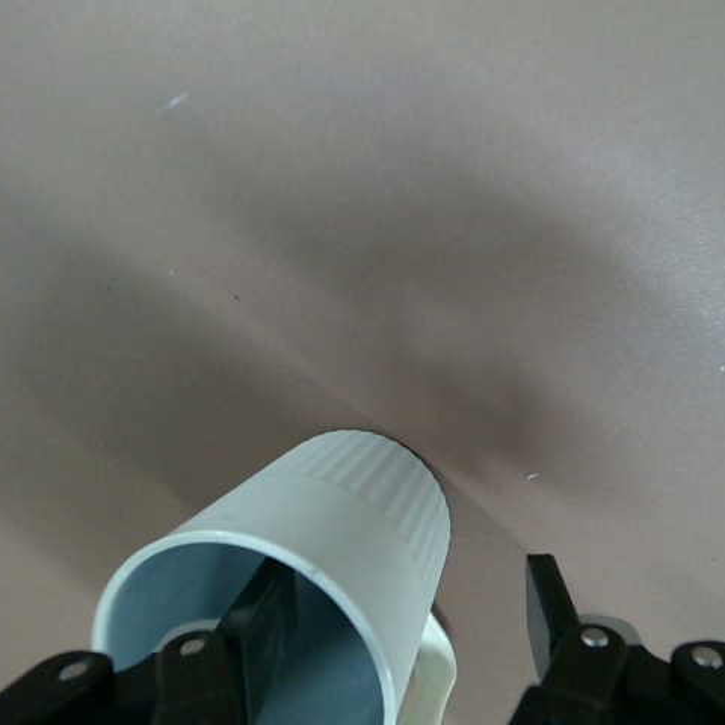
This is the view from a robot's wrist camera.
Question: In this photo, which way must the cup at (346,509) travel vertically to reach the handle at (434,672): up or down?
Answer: down

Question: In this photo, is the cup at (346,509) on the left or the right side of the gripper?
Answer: left

